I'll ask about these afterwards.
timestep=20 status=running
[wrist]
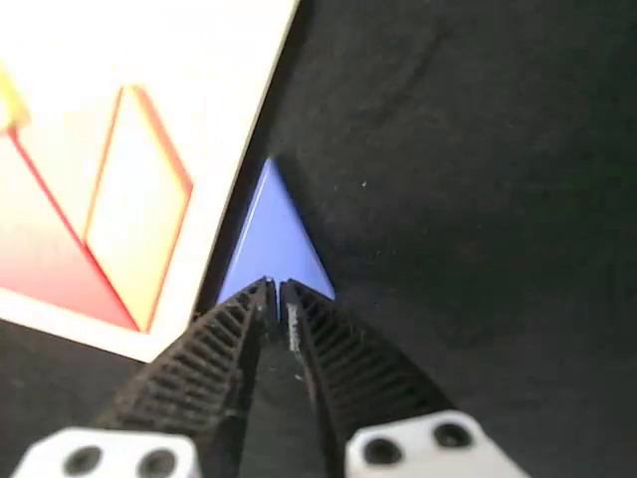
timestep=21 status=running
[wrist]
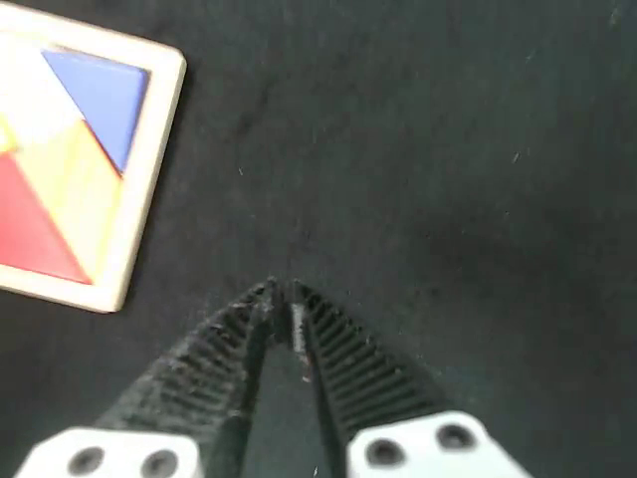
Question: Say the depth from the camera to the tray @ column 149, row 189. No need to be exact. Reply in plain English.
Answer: Maybe 8 inches.

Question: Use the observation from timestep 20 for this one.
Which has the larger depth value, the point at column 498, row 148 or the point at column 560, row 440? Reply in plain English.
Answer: The point at column 560, row 440.

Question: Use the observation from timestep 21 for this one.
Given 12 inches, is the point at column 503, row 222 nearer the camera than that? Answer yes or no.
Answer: yes

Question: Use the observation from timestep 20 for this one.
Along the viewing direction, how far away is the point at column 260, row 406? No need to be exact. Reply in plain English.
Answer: Maybe 6 inches.

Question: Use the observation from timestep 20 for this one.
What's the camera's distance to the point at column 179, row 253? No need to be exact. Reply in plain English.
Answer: Around 5 inches.

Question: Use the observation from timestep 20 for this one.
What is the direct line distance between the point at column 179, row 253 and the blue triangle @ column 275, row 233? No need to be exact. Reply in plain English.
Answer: The distance is about 1 inch.

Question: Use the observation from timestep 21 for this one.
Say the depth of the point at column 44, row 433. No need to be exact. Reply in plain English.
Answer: About 8 inches.

